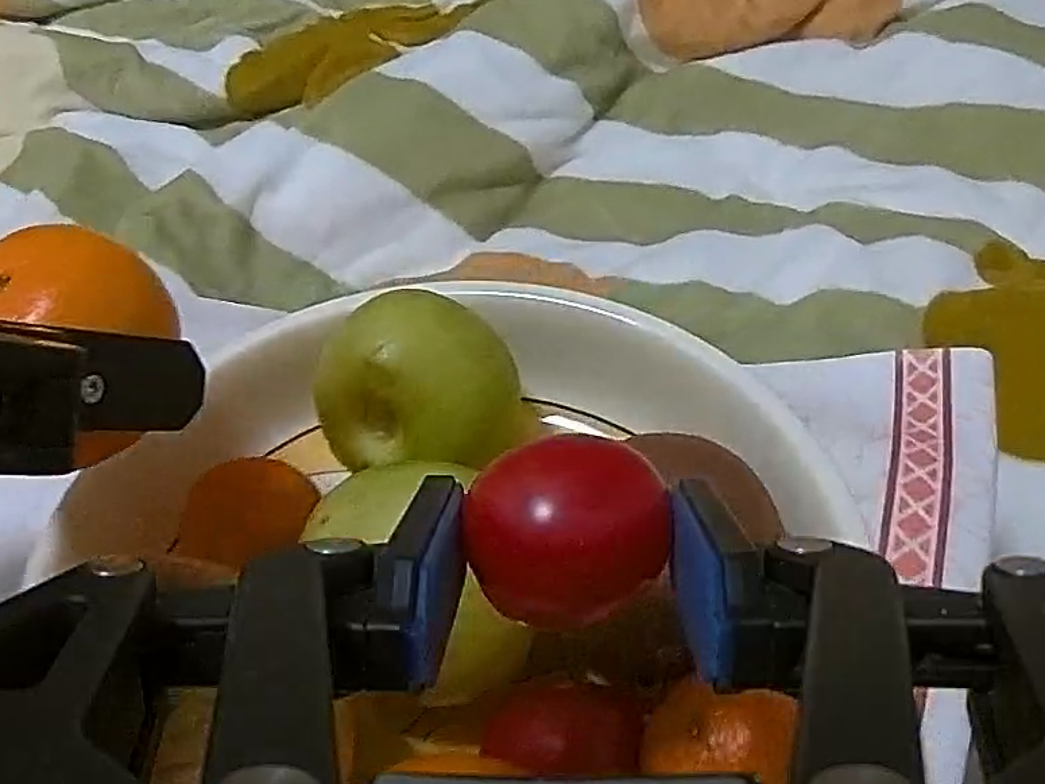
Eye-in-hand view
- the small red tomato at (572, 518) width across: 28 mm
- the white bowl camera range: 264 mm
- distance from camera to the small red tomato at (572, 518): 130 mm
